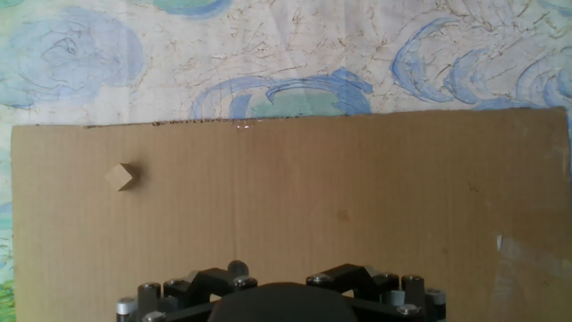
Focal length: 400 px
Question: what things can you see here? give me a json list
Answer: ["small wooden block", "cardboard sheet", "patterned cloth", "black gripper"]

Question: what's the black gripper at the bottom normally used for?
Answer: it's normally used for grabbing and holding objects.

Question: How far is the block near (120, 175) from me, looking through this camera (cm)?
Answer: 39.5 centimeters

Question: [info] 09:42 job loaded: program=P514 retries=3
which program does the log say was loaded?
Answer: the log says program P514 was loaded.

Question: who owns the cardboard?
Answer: can't tell from the photo

